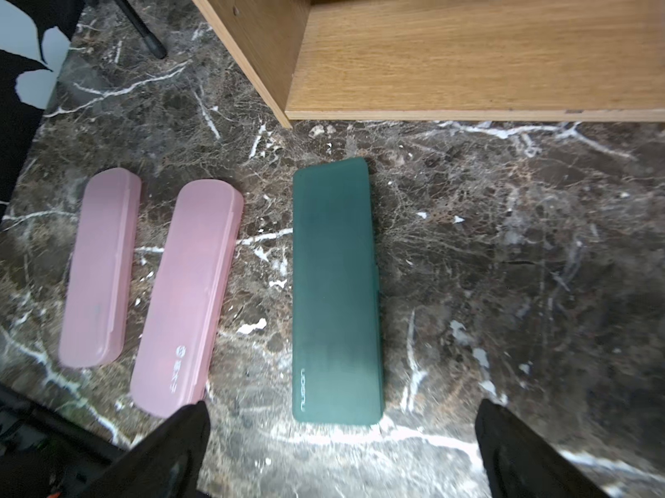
- Please report the distance between the lens and point (93, 113). Answer in centimetres. Roughly is fine.
- 42 centimeters
- Please report the distance between the lens and point (548, 370). Answer in centimetres. Roughly is fine.
- 19 centimeters
- Please report the distance between the lens and point (658, 399). Answer in centimetres. Roughly is fine.
- 17 centimeters
- Please report the distance between the lens and point (234, 357). Answer in centimetres. Roughly is fine.
- 26 centimeters
- Please report the distance between the lens and point (354, 315). Answer in centimetres. Roughly is fine.
- 21 centimeters
- Please report the distance between the lens and point (48, 412). Answer in centimetres. Roughly is fine.
- 32 centimeters
